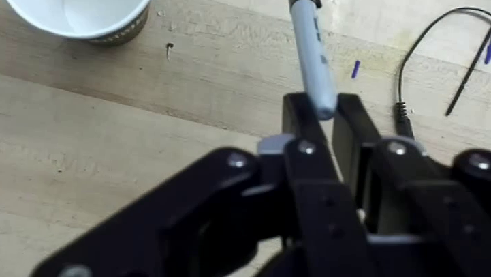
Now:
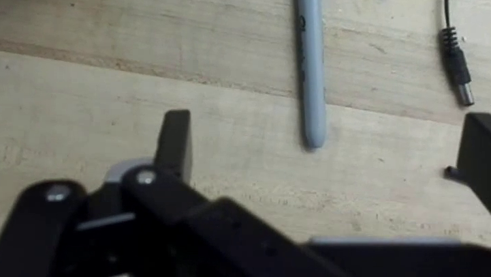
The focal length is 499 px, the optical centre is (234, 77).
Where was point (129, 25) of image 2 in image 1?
[177, 84]
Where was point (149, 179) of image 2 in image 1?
on the gripper
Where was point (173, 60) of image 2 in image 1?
[205, 110]
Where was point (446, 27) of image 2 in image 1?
[399, 102]
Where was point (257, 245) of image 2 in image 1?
on the gripper
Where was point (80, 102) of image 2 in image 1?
[139, 135]
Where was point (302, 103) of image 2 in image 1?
hidden
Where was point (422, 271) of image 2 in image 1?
on the gripper
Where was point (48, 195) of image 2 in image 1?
on the gripper
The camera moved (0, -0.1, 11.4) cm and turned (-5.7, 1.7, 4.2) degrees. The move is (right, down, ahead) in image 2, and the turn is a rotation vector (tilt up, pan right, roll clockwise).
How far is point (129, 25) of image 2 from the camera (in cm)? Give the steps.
Match in image 1: (177, 84)
Lens distortion: small
Corrected for the turn = (177, 84) rotated by (5.7, -1.7, -4.2) degrees = (161, 39)
Parallax in x = 161 - 129 = 32 px
Pixels from centre = 161 - 234 = -73 px
Depth = (focal length * move right - pixels from centre * move ahead) / parallax = (499 * 0 - (-73) * 11.4) / 32 = (0 - (-832.2)) / 32 = 832.2 / 32 = 26.0 cm
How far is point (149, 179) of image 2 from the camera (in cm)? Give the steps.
Match in image 1: it moves with the camera, so can't triangulate
Estimated depth ~ 11.2 cm
